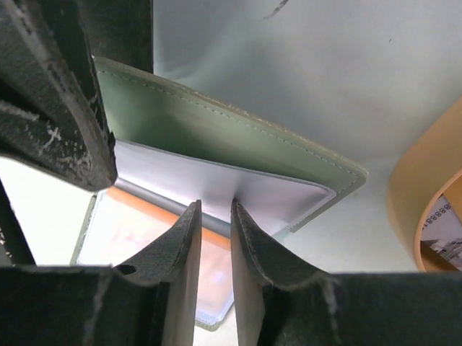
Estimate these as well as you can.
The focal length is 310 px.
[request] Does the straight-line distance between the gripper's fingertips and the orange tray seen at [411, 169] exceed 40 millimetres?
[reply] yes
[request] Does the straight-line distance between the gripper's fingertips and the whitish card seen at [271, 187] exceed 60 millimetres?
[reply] no
